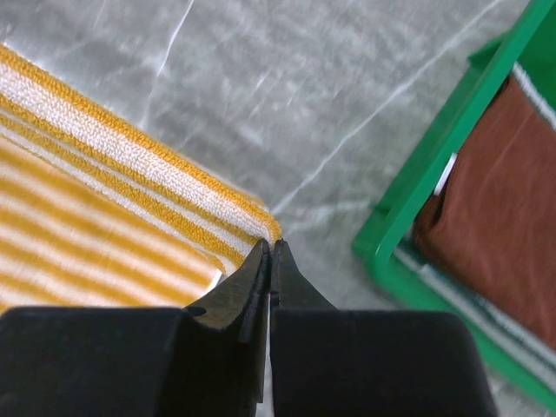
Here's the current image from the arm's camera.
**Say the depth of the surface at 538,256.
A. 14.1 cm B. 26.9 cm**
B

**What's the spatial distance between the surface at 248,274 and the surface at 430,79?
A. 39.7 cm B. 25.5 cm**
B

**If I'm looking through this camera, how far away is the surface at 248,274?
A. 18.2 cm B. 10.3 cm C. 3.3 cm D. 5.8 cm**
B

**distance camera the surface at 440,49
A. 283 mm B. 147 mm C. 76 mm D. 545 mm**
A

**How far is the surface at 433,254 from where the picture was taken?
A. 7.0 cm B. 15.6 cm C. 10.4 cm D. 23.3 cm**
D

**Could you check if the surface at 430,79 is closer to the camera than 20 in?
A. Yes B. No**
A

